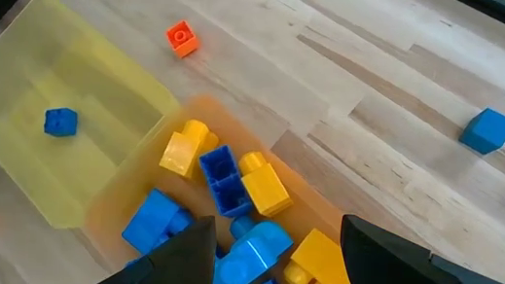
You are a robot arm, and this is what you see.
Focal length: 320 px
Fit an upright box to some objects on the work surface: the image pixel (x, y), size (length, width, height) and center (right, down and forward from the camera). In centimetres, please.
- red toy block: [183, 40], [3.6, 3.3, 2.2], [-8.8, -12.9, 42.0] cm

